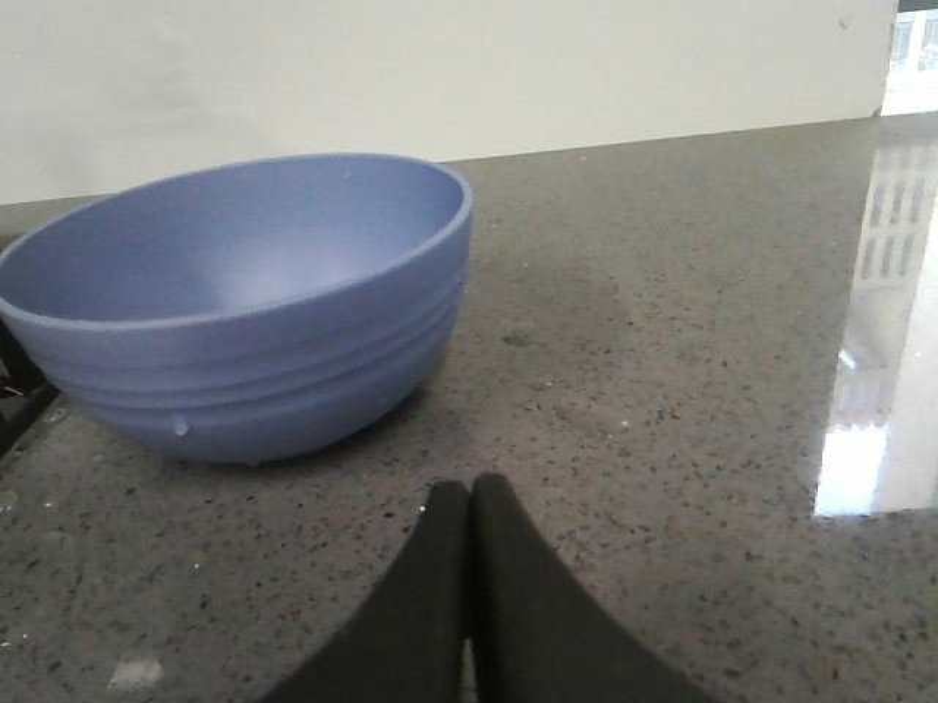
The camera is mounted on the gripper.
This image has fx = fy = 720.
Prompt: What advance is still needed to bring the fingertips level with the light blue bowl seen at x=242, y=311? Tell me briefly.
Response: Around 64 mm forward.

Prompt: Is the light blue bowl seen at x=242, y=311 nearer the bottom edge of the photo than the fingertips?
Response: No.

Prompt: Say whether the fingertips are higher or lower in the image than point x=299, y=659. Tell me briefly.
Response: In the image, the fingertips appear higher than point x=299, y=659.

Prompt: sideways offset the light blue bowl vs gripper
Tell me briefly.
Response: Roughly 55 mm left.

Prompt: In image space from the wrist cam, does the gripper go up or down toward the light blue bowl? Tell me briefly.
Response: Direction: up.

